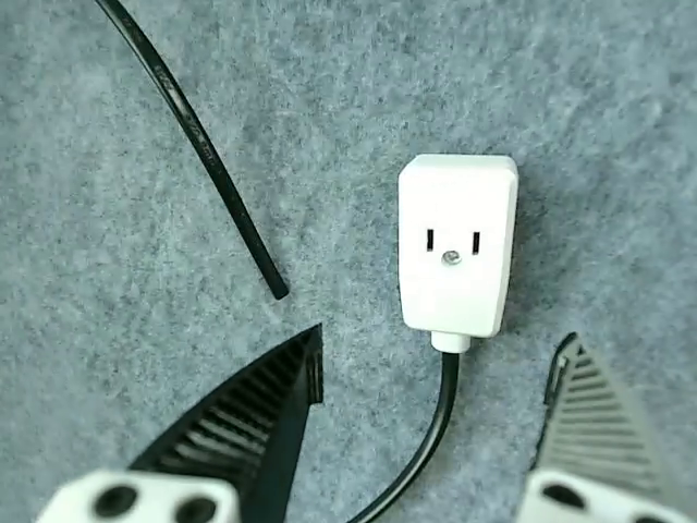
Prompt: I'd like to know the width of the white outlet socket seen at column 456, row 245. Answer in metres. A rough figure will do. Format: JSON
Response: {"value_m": 0.03}

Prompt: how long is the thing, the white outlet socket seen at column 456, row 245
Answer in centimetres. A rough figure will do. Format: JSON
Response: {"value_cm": 6}

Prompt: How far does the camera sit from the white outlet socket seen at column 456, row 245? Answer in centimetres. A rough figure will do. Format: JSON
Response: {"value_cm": 13}

